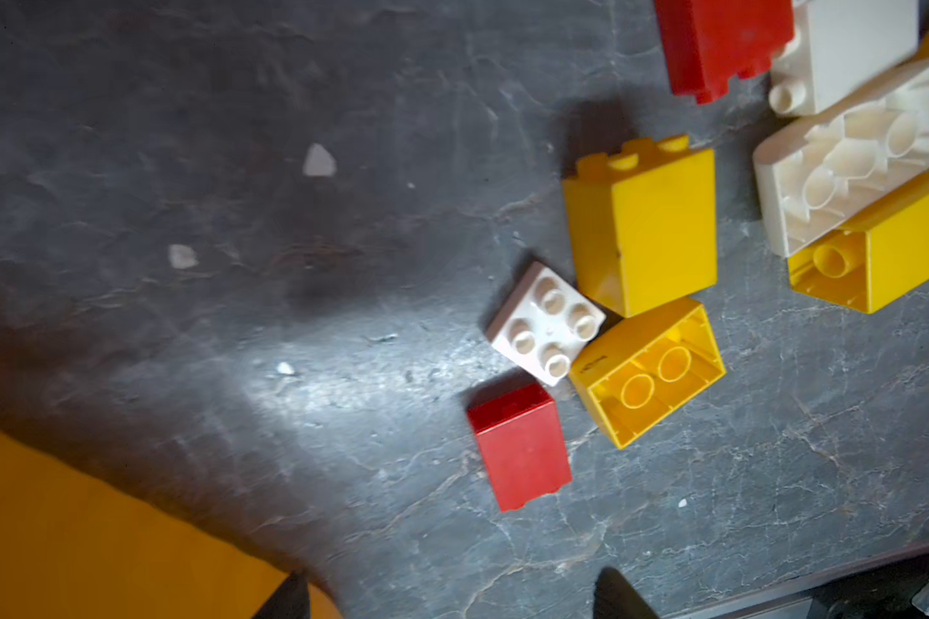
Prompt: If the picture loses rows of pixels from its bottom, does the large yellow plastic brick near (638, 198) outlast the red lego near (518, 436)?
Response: Yes

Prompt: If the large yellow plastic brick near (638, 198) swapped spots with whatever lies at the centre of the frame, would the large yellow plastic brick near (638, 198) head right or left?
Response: Left

